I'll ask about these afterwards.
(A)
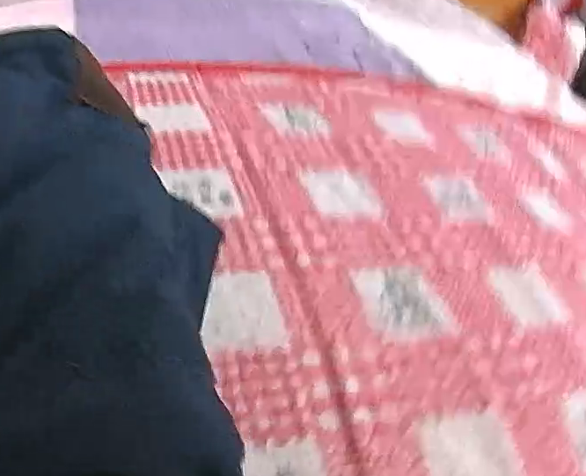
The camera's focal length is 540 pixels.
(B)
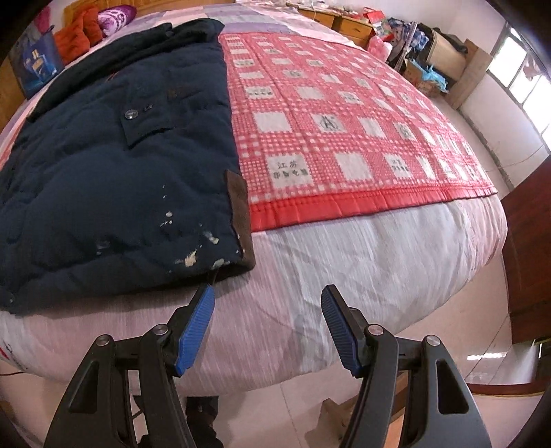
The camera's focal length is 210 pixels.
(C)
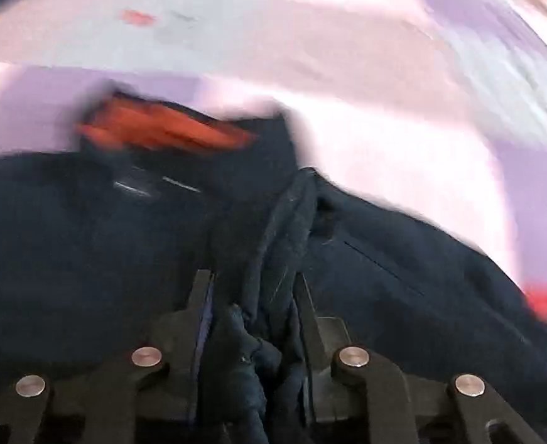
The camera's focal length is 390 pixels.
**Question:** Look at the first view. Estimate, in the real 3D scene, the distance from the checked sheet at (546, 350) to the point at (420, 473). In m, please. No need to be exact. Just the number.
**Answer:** 0.10

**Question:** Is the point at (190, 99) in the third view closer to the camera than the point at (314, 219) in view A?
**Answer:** nope

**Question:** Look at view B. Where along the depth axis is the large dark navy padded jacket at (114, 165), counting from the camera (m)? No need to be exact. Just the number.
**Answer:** 0.16

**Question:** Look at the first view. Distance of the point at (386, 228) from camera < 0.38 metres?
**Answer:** yep

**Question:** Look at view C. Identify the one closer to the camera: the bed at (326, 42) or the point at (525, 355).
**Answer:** point at (525, 355)

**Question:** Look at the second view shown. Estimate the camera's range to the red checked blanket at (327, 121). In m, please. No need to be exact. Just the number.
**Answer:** 0.25

